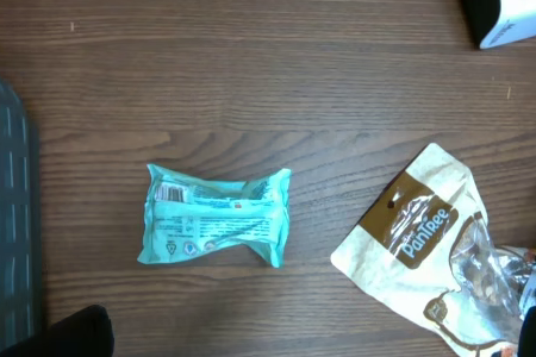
The sideways and vertical offset from the gripper's axis to the white barcode scanner is 7.3 in to the right and 2.8 in up.
The distance separating the teal packet from the fingertips is 9.5 in.
Seen from the wrist camera, the white barcode label is offset from the fingertips by 4.6 in to the left.
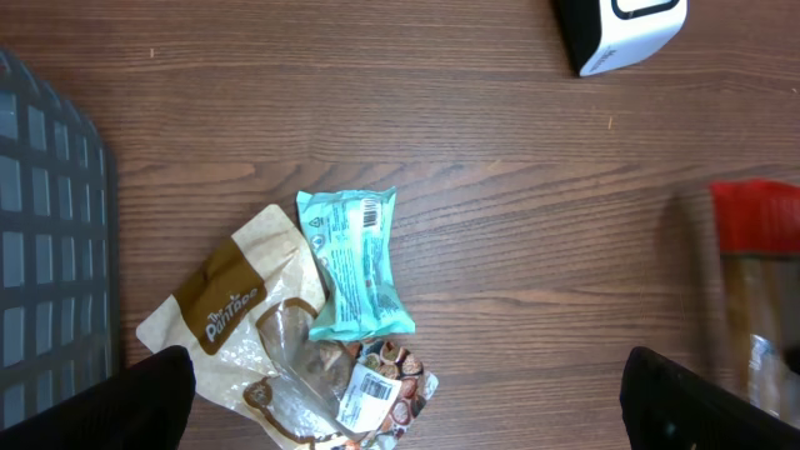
The sideways and vertical offset from the gripper's axis to the printed barcode @ <376, 389> is 0.8 in to the left and 6.9 in down.
The distance separating the teal packet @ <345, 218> from the fingertips is 9.8 in.
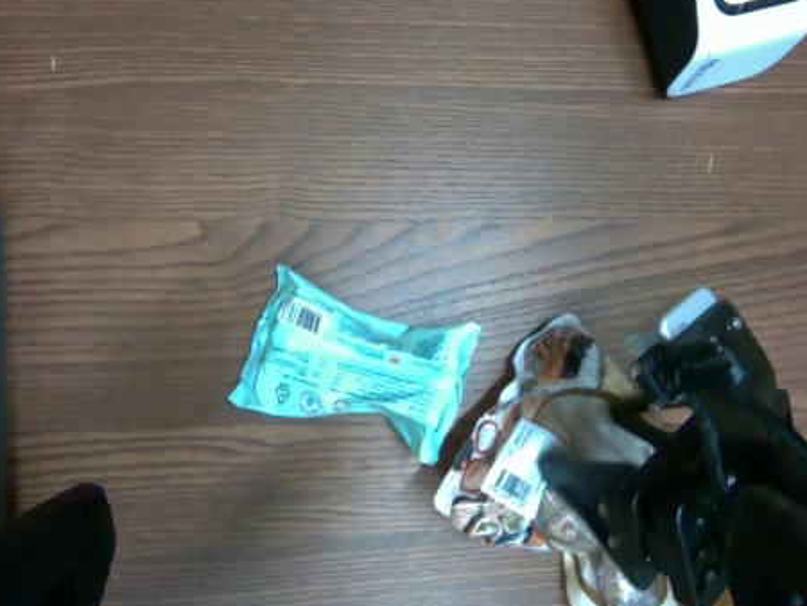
The distance separating the label @ <513, 486> from the fingertips is 10.2 in.
